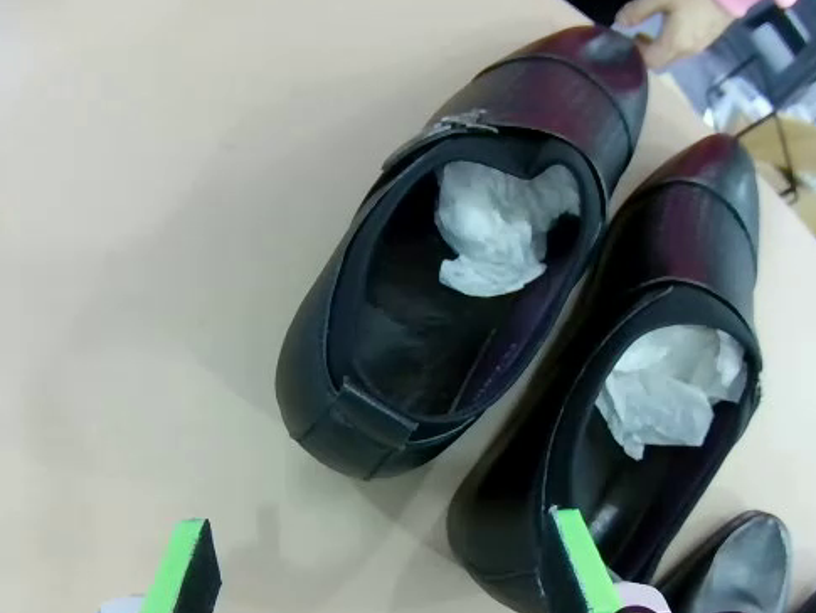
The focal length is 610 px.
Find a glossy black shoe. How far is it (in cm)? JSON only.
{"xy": [394, 359], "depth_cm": 23.3}
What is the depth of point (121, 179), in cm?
26.1
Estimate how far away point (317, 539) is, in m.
0.252
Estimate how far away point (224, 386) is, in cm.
25.5
